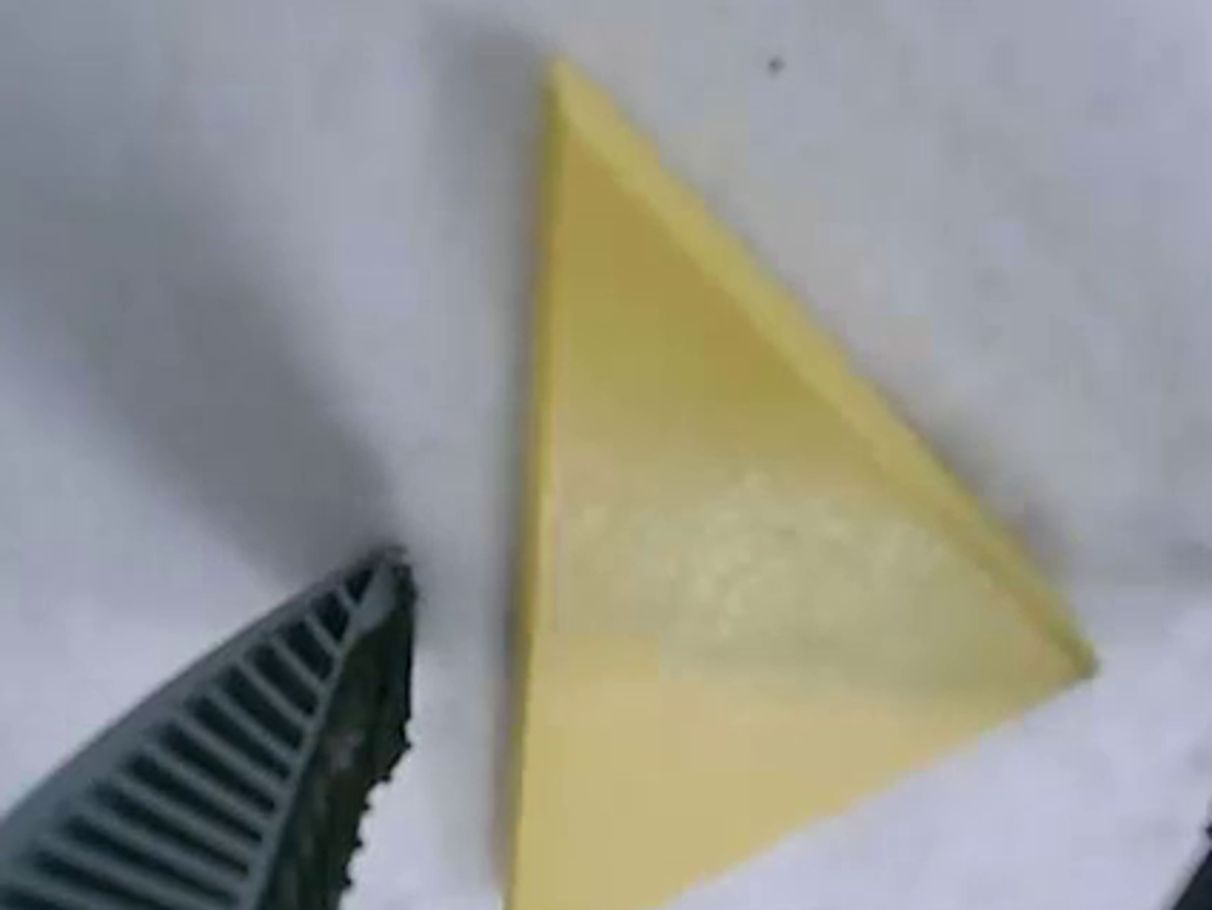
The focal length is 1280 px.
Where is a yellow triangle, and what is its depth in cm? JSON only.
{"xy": [734, 563], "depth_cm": 11.3}
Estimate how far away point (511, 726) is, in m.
0.126
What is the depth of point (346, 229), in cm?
9.8
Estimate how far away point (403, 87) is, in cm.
9.2
